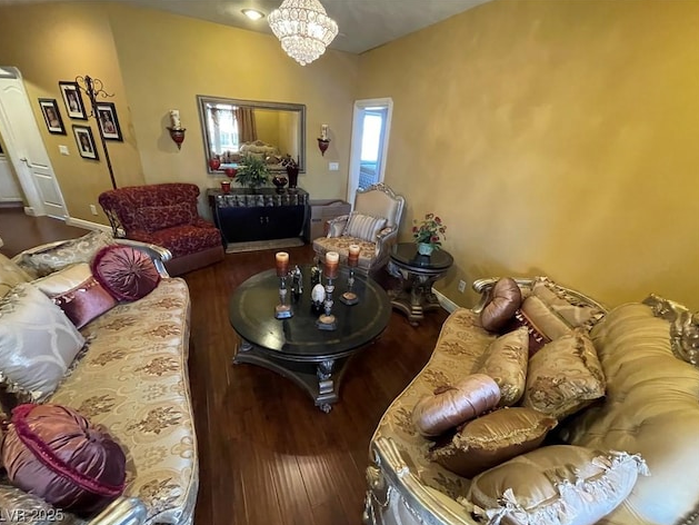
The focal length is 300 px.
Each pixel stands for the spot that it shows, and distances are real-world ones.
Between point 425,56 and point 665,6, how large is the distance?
1.98m

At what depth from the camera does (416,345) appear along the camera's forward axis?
8.42ft

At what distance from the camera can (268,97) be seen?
4.03 meters

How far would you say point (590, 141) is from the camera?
1846mm

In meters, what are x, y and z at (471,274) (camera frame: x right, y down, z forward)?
(1.17, 0.11, 2.85)

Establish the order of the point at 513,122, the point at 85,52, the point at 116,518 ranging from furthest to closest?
the point at 85,52 > the point at 513,122 > the point at 116,518

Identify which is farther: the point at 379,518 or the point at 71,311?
the point at 71,311

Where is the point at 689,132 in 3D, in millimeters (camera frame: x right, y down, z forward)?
(1637, -623, 1443)

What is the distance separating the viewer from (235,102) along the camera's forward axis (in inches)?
153

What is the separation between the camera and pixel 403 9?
8.81ft

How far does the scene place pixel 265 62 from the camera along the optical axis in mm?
3865

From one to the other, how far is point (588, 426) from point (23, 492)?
177 centimetres

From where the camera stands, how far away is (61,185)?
174 inches

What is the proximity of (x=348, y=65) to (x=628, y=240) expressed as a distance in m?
4.04

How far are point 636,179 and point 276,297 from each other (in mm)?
2262

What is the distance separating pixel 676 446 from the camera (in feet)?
2.66

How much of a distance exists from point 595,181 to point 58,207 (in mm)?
6687

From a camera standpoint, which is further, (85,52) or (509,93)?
(85,52)

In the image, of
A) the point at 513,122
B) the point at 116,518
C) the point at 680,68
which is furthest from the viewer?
the point at 513,122

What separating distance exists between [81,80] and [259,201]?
2424 millimetres

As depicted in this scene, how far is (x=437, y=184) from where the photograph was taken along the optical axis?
3.13 metres

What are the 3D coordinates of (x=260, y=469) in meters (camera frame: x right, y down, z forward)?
(-0.47, 1.10, 1.57)
